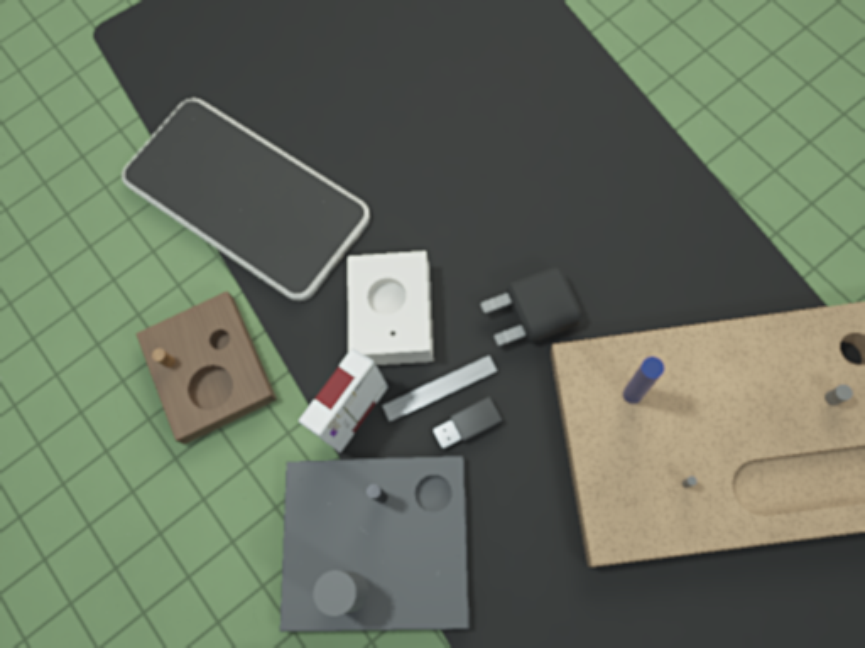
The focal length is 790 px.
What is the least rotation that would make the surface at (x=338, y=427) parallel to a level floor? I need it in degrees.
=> 90°
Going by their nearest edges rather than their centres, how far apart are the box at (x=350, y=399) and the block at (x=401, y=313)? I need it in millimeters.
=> 6 millimetres
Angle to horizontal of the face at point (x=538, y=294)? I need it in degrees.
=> 0°
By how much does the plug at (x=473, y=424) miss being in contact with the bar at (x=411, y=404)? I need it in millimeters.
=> 13 millimetres
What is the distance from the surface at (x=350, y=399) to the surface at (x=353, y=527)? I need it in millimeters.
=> 77 millimetres
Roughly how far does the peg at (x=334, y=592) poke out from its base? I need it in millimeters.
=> 42 millimetres
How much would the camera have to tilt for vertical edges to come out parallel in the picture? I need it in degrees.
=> 72°
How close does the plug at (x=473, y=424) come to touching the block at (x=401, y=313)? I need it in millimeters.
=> 36 millimetres
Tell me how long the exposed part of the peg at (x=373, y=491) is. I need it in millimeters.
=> 32 millimetres
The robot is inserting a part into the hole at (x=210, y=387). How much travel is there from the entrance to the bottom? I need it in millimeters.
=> 10 millimetres
